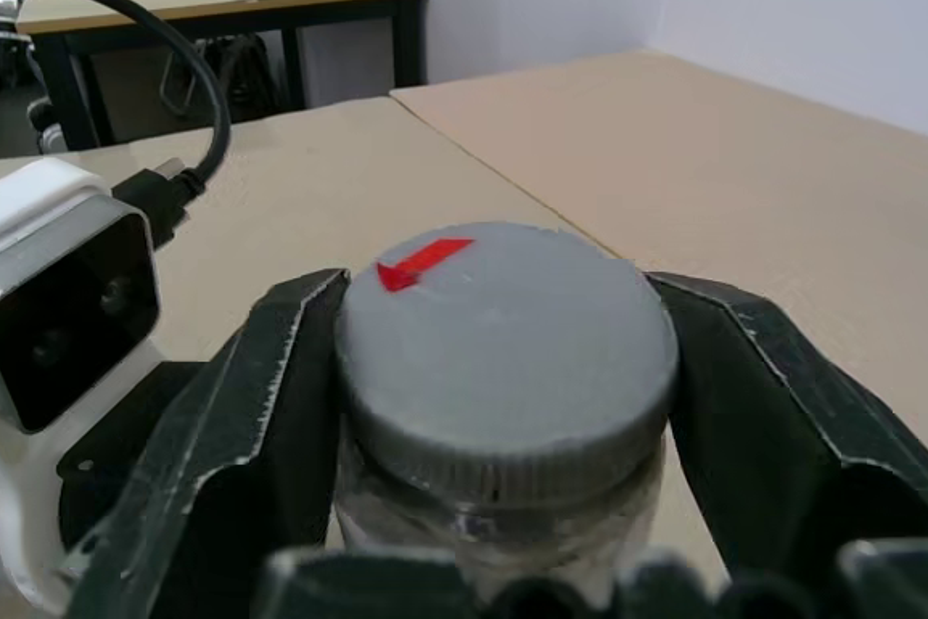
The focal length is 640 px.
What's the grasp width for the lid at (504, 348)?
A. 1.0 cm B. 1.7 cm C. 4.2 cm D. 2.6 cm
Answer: C
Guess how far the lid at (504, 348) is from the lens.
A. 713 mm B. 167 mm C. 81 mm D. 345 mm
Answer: C
